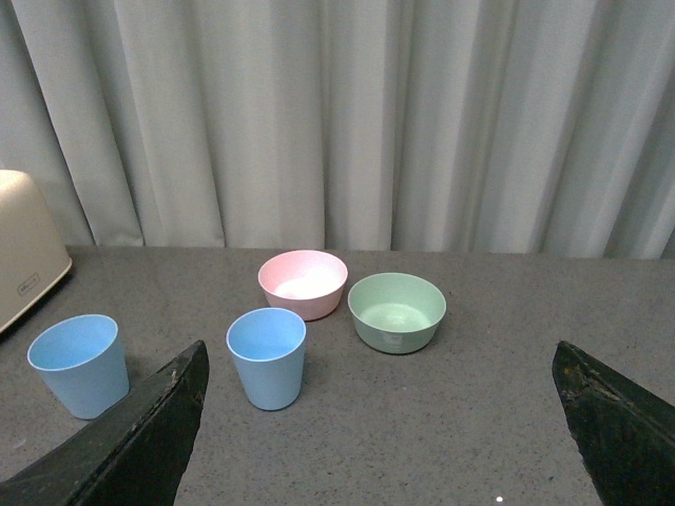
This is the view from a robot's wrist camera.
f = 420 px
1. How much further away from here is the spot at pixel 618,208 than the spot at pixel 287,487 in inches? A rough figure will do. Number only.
12
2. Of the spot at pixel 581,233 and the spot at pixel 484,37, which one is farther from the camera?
spot at pixel 581,233
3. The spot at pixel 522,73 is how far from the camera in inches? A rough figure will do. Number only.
23
